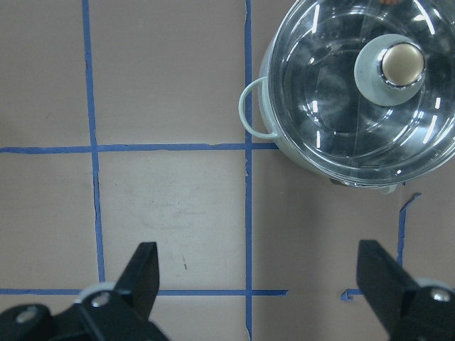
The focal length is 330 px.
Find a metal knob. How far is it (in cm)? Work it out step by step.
Position in the image: (403, 60)
Edge pixels: (398, 43), (407, 86)
Size in the image = sqrt((407 - 398)^2 + (86 - 43)^2) = 44 px
Physical size ≈ 3.9 cm
Depth = focal length * physical size / size in the image = 330 * 3.9 / 44 = 29.2 cm
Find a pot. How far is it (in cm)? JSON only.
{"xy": [373, 88], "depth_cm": 32.1}
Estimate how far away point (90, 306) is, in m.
0.095
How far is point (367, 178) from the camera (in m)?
0.372
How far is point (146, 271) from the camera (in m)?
0.125
